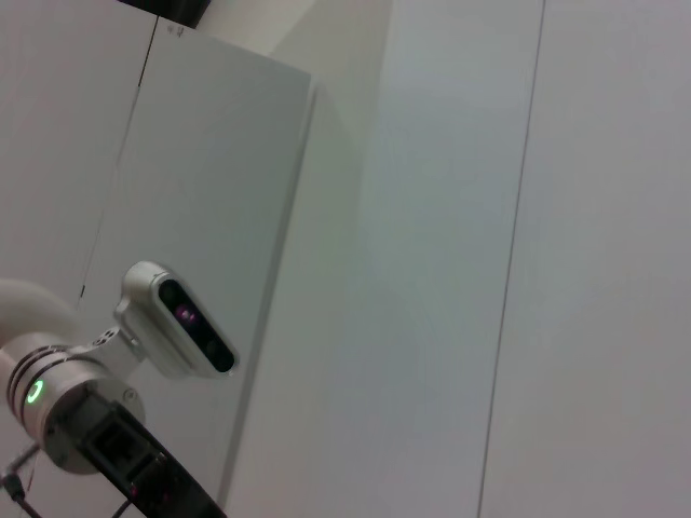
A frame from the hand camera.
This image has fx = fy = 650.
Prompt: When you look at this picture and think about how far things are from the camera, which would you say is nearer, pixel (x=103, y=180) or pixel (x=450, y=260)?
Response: pixel (x=450, y=260)

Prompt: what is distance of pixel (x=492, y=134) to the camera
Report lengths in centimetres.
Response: 71.9 cm

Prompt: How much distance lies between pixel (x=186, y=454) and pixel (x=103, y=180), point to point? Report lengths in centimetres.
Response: 48.4 cm

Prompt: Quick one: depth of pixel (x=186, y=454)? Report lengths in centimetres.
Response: 111.2 cm

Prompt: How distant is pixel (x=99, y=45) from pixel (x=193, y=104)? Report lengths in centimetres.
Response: 17.8 cm

